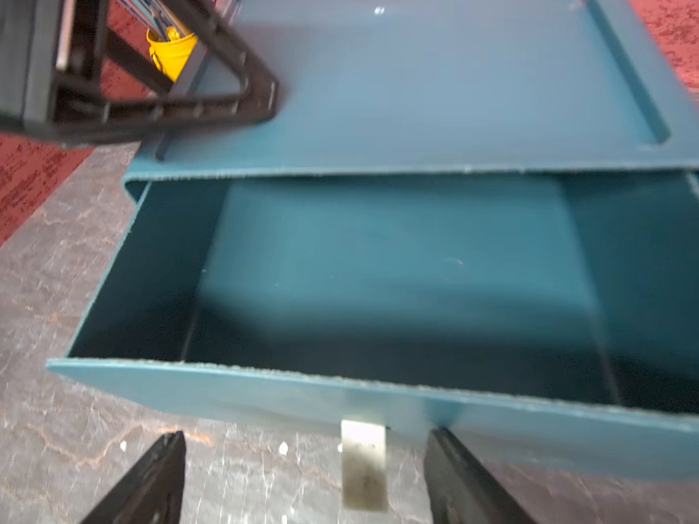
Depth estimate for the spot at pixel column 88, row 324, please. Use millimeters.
104 mm.
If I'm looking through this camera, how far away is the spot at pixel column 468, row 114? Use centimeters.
13.8 cm.
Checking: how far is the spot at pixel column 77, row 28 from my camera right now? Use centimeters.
8.9 cm.
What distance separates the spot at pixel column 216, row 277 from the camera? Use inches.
6.6 in.
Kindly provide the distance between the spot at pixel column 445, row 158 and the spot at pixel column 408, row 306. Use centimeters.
5.7 cm.
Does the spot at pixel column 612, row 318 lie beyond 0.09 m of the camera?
Yes.
